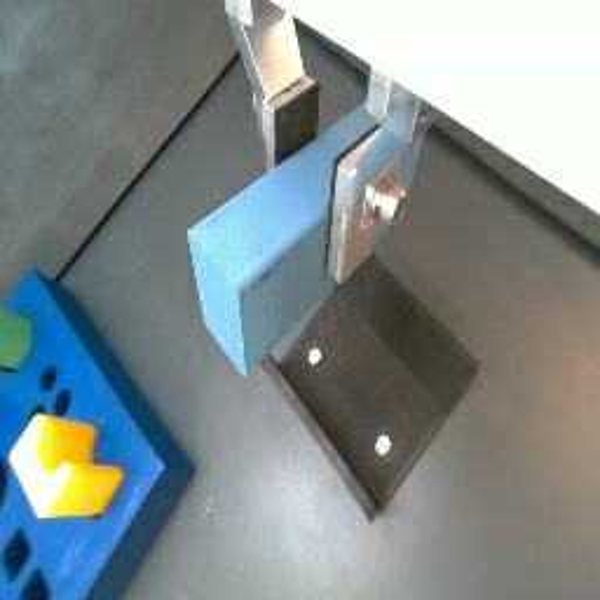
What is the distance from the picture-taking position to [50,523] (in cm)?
28.7

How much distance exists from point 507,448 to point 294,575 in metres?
0.173

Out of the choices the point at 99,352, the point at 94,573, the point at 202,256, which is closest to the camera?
the point at 202,256

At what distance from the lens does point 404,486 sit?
27.4 centimetres

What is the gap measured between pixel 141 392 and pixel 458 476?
283 mm

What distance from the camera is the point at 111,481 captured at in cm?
27.2

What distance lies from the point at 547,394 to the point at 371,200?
229 millimetres

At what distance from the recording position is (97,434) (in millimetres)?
297

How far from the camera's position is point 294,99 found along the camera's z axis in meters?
0.135

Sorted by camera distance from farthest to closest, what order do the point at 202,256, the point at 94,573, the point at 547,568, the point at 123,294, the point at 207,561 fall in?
1. the point at 123,294
2. the point at 207,561
3. the point at 94,573
4. the point at 547,568
5. the point at 202,256

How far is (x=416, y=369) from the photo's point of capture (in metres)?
0.283

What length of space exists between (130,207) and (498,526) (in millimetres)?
424

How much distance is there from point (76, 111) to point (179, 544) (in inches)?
13.71

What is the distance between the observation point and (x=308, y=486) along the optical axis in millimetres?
292

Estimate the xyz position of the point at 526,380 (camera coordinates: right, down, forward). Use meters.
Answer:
(0.174, 0.044, 0.271)

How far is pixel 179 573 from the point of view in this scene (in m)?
0.300

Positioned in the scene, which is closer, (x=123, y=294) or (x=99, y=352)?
(x=99, y=352)

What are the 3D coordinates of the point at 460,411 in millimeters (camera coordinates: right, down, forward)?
(127, 62, 277)

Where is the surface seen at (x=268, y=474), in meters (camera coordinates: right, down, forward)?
(-0.020, 0.107, 0.303)

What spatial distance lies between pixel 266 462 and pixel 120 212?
0.280 m

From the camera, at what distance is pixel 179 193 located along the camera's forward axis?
0.410m

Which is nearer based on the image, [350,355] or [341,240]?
[341,240]
